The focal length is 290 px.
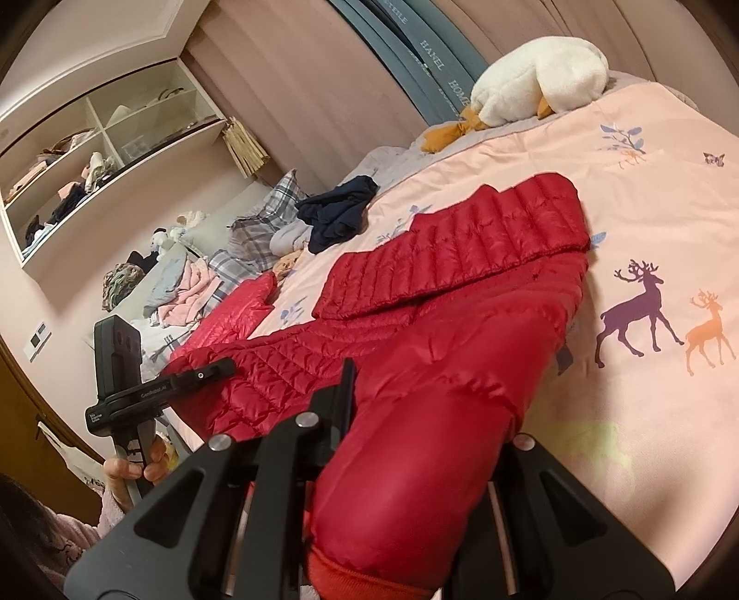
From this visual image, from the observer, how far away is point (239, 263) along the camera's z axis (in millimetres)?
1193

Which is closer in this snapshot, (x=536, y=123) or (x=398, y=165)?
(x=536, y=123)

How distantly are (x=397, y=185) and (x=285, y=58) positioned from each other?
127.1 cm

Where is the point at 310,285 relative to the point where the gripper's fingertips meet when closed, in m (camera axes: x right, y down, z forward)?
(-0.174, -0.057, 0.675)

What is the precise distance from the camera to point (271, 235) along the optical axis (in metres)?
1.304

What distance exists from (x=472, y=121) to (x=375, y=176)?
1.856ft

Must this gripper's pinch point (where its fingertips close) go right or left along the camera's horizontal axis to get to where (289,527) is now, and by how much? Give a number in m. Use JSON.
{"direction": "left", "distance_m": 0.018}

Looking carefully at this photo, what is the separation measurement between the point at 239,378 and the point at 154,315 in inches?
39.63

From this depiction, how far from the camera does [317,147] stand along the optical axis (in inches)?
62.85

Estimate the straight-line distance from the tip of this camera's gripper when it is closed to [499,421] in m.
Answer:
0.073

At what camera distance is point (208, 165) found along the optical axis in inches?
64.14

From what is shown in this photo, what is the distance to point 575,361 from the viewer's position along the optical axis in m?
0.180

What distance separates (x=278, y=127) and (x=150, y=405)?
186.0cm

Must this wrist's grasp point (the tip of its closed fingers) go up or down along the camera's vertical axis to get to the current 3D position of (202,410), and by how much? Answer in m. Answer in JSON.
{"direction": "down", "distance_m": 0.074}

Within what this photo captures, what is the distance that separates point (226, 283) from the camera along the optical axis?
3.537ft

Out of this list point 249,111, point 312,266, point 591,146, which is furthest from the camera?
point 249,111

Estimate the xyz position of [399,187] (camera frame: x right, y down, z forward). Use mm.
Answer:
(84, -313, 803)

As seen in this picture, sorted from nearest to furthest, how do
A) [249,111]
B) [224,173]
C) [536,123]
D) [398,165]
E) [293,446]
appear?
[293,446], [536,123], [398,165], [249,111], [224,173]

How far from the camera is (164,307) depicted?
3.054 ft

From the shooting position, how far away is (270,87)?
136.3 cm

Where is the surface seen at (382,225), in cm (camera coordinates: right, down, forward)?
(3.4, -19.6, 81.8)

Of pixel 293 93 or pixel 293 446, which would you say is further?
pixel 293 93

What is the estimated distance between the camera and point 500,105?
629 millimetres

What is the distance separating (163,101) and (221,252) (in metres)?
1.276

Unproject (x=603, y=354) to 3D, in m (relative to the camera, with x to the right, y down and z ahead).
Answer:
(0.183, 0.049, 0.164)

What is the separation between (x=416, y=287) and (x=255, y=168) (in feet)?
5.952

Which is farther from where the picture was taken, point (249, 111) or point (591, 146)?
point (249, 111)
